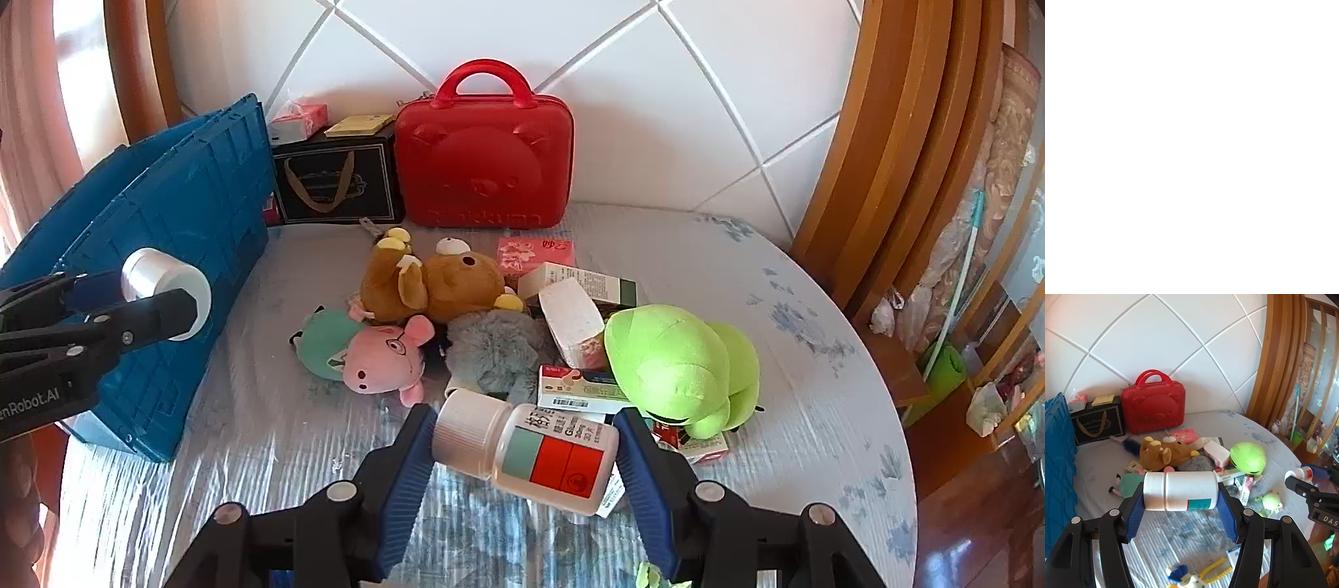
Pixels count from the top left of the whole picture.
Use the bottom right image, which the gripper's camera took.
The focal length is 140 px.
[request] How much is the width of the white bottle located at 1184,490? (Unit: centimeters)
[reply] It's about 3.1 cm across.
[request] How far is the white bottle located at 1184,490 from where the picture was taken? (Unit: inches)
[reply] Depth: 3.9 in.
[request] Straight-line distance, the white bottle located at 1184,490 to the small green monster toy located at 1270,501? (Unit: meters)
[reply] Looks like 0.451 m.
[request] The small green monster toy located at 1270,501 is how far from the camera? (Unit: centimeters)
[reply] 38.8 cm from the camera.
